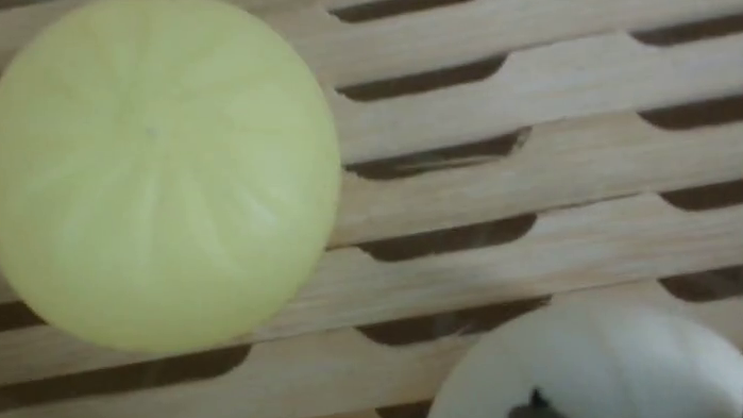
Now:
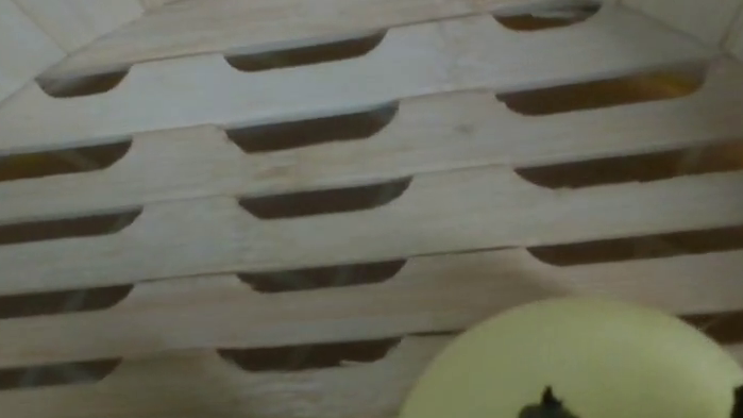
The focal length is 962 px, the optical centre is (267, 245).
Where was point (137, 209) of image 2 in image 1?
out of view
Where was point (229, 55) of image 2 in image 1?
out of view
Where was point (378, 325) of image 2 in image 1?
out of view
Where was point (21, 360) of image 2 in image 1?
out of view
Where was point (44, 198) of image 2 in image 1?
out of view
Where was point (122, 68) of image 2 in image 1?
out of view
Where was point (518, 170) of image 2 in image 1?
out of view
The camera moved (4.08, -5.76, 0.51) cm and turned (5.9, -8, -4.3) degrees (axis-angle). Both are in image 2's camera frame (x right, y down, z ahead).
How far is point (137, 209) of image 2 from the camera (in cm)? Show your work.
In image 1: out of view, so can't triangulate
Depth by eye ~ 19.1 cm
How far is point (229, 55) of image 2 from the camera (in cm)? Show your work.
In image 1: out of view, so can't triangulate
Depth by eye ~ 18.8 cm
